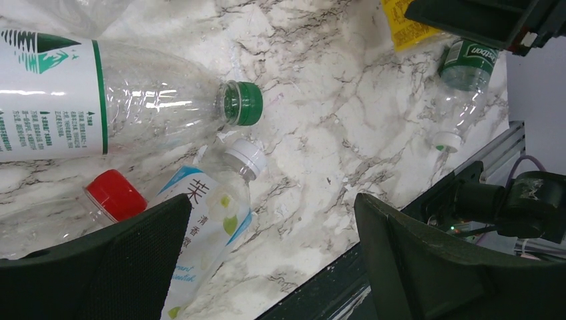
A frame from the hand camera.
Prompt: Knock the green-capped bottle at 466,70 into the red cap at 111,190: which way does the red cap at 111,190 go on camera, left or right?
Response: left

Prompt: If someone said the green-capped bottle at 466,70 is farther from the camera than the red cap at 111,190, would they be wrong or right?
Response: right

Prompt: Relative to the gripper in the camera image, which side does the red cap at 111,190 occupy, right or left?
Response: left

Prompt: Someone says the red cap at 111,190 is nearer to the camera than the green-capped bottle at 466,70. Are they right?
Response: yes

Prompt: As the camera sees it, are both 'the gripper isn't left of the green-capped bottle at 466,70' and 'the green-capped bottle at 466,70 isn't right of the gripper' true?
Response: no

